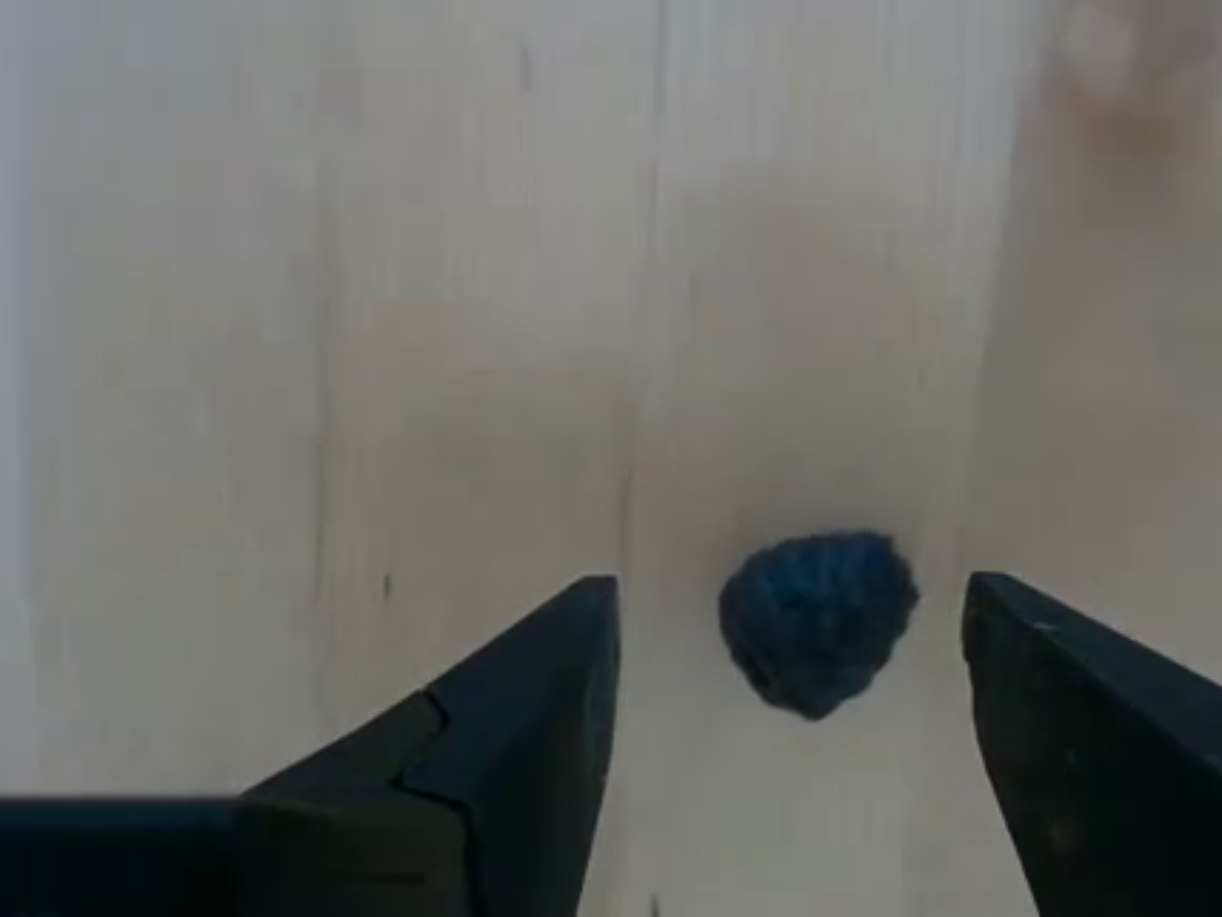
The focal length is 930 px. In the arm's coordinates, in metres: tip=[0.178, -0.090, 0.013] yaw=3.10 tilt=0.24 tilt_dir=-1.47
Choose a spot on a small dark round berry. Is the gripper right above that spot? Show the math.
Small dark round berry: at (817, 618)
Spot straight below the gripper: (767, 616)
Offset right in the picture: about 0.006 m
Offset up in the picture: about 0.000 m
Picture right, in the arm's axes = (cos(yaw), sin(yaw)) = (cos(3.10), sin(3.10)) = (-0.999, 0.042)
Picture up, in the arm's axes = (-sin(yaw), cos(yaw)) = (-0.042, -0.999)
Move = offset right * picture right + offset up * picture up = 0.006 * (-0.999, 0.042) + 0.000 * (-0.042, -0.999) = (-0.006, 0.000) m
Goal = tip + move = (0.178, -0.090) + (-0.006, 0.000) = (0.172, -0.090) m
Distance to move = sqrt((-0.006)^2 + 0.000^2) = 0.006 m
Lined up (within 0.02 m)? 0.006 < 0.02, so yes
